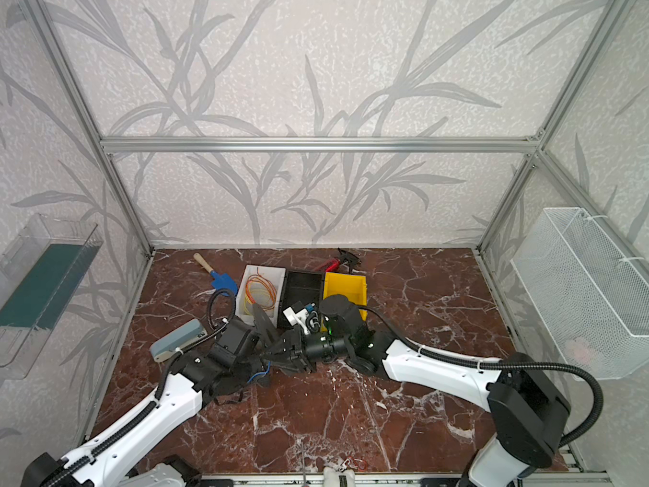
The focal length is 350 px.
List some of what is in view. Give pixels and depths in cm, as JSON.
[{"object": "aluminium frame profile", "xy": [494, 145], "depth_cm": 96.2}, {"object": "white wire mesh basket", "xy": [608, 316], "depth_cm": 63.3}, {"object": "pink object in basket", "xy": [578, 348], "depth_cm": 74.5}]
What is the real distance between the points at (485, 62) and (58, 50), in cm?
97.5
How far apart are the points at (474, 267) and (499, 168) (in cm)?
32.3
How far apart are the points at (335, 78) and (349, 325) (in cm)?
61.5
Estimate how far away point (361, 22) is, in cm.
77.1
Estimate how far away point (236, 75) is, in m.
0.852
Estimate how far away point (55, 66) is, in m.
0.794
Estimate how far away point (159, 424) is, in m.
0.489
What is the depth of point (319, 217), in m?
1.193
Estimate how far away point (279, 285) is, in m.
1.038
